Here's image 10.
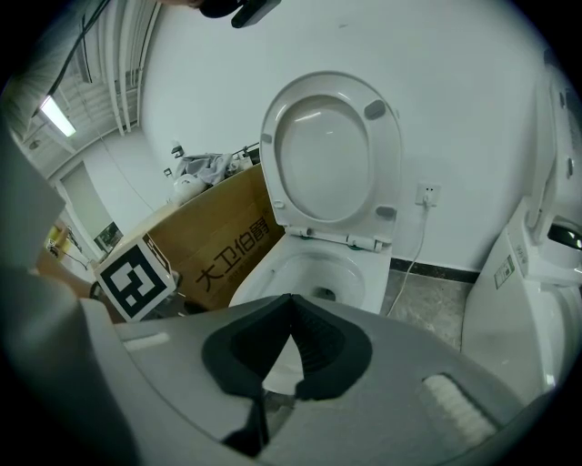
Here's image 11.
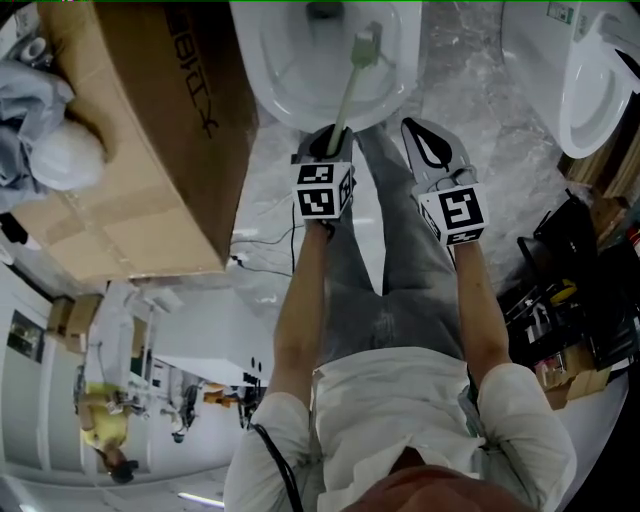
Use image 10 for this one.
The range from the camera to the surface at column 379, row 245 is 29.6 centimetres.
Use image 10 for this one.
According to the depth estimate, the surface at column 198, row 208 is 34.6 centimetres from the camera.
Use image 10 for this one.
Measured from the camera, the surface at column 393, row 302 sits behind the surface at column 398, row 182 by 30.6 centimetres.
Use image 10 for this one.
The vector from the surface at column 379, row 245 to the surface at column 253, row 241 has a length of 42.4 centimetres.
